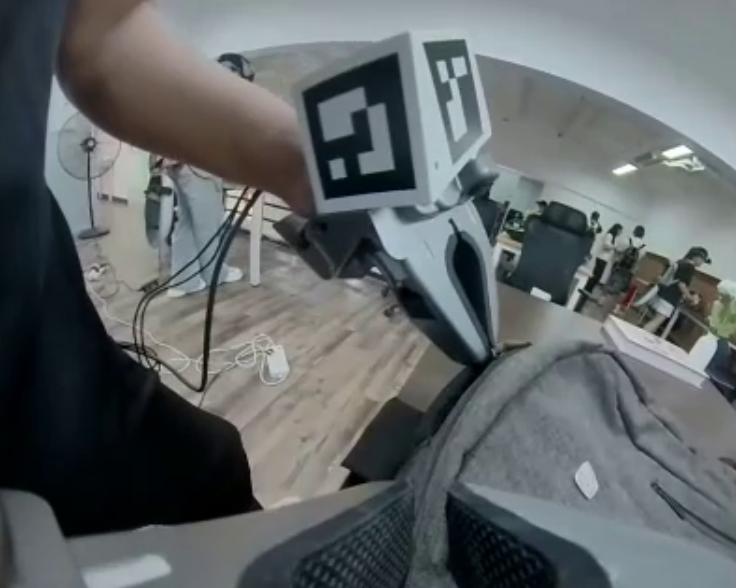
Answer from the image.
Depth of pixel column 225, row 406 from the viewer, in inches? About 42.6 inches.
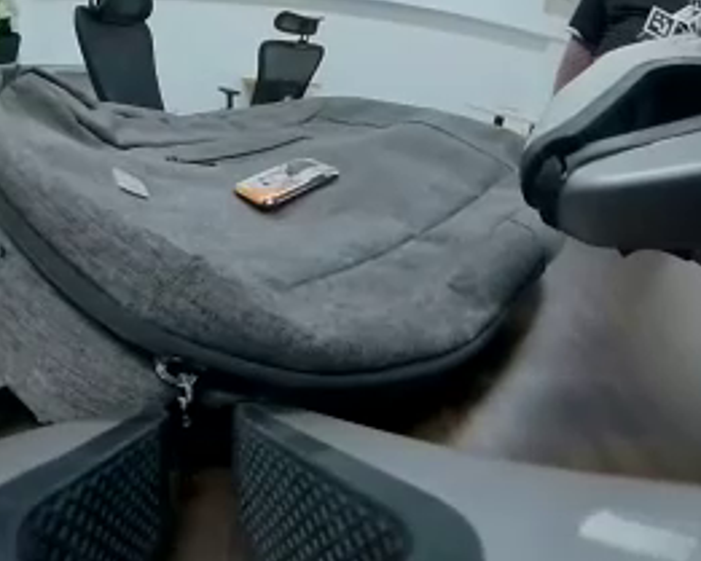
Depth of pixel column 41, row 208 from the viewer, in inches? About 3.9 inches.
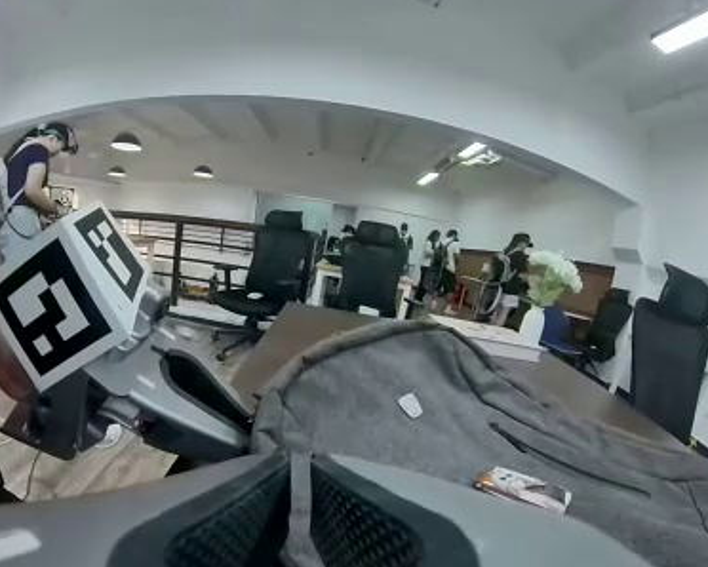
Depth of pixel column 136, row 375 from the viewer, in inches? About 5.0 inches.
